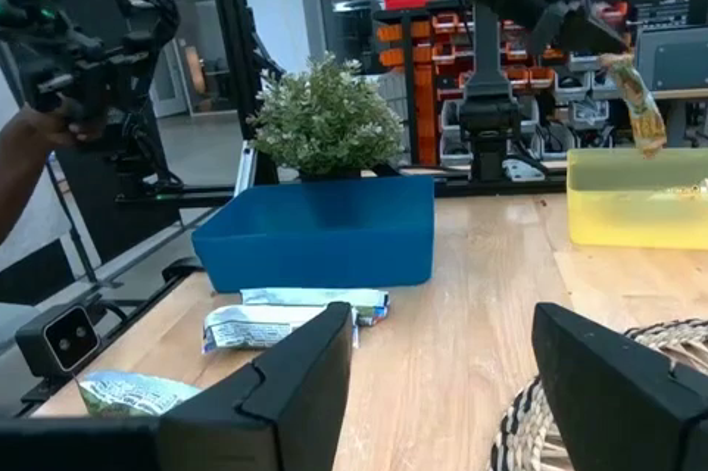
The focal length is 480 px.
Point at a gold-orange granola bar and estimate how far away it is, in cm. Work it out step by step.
Pixel: (643, 108)
Edge pixels: (616, 55), (657, 152)
Apparent size = sqrt((657 - 616)^2 + (152 - 55)^2) = 105 px
True size ≈ 12.9 cm
Distance from the camera = focal length * true size / apparent size = 480 * 12.9 / 105 = 59.0 cm
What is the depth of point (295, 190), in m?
0.637
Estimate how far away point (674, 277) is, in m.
0.453
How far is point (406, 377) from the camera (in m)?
0.354
